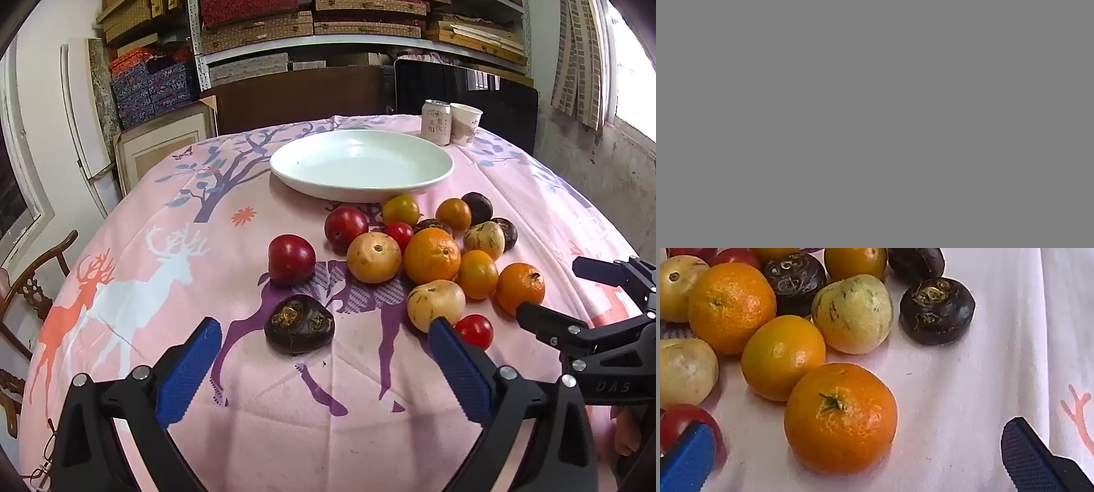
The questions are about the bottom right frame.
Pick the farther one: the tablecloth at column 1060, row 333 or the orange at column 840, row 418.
The tablecloth.
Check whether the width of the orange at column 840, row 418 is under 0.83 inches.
No.
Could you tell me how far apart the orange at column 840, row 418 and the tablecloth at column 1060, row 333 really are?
14.6 centimetres.
